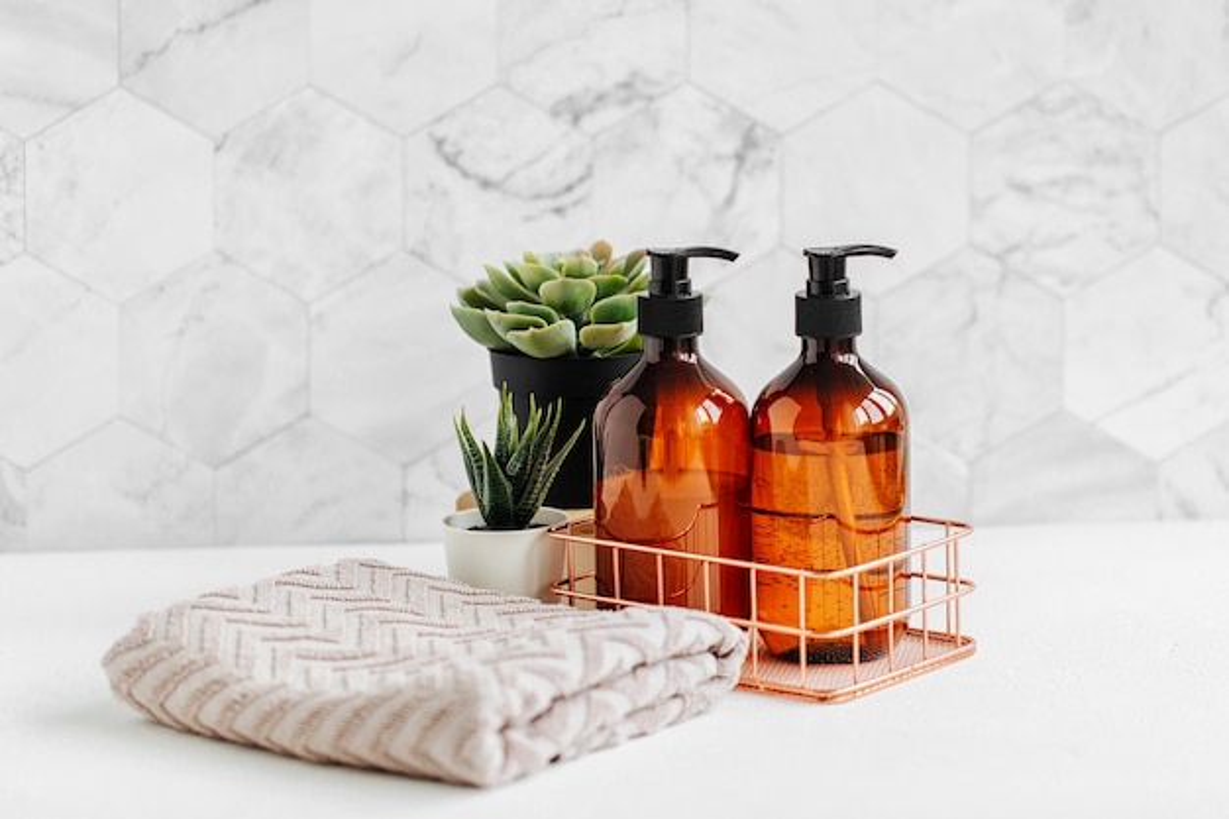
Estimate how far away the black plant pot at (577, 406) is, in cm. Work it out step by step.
Endpoints: (564, 356), (564, 509)
Real span ≈ 8.1 cm
Span in the image = 509 - 356 = 153 px
Focal length ≈ 2590 px
Depth = focal length · real span / span in the image = 2590 · 8.1 / 153 = 137.1 cm
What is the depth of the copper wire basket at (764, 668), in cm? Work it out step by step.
Endpoints: (556, 589), (975, 589)
Real span ≈ 20.2 cm
Span in the image = 975 - 556 = 419 px
Depth = focal length · real span / span in the image = 2590 · 20.2 / 419 = 124.9 cm
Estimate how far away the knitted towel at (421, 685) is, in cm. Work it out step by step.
Endpoints: (137, 621), (708, 710)
Real span ≈ 25.3 cm
Span in the image = √((708 - 137)² + (710 - 621)²) = 578 px
Depth = focal length · real span / span in the image = 2590 · 25.3 / 578 = 113.4 cm
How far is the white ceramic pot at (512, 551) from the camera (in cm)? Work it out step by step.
Endpoints: (444, 551), (564, 551)
Real span ≈ 6.1 cm
Span in the image = 564 - 444 = 120 px
Depth = focal length · real span / span in the image = 2590 · 6.1 / 120 = 131.7 cm
